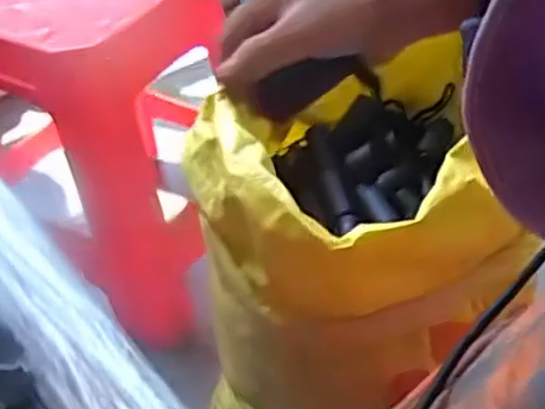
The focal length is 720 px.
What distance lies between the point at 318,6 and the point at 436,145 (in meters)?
0.464

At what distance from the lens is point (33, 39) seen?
1015 mm

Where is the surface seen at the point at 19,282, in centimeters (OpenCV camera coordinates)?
(-11.5, 3.7, 34.4)

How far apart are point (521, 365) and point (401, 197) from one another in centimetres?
56.1

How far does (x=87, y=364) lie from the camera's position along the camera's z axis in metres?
0.304

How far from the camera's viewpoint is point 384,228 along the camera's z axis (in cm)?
50.5

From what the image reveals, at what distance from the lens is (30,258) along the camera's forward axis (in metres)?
0.357

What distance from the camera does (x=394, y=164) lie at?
82.0 centimetres

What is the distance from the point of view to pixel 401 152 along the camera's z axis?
82.9cm

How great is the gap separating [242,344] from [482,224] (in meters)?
0.327

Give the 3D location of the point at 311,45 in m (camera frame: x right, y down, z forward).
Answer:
(0.022, -0.082, 0.396)

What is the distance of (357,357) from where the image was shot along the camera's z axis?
0.630m

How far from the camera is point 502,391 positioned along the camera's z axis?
9.78 inches

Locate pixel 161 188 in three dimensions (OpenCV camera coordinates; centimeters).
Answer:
(-23.5, -2.8, 161.3)

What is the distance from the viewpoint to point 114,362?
304 mm
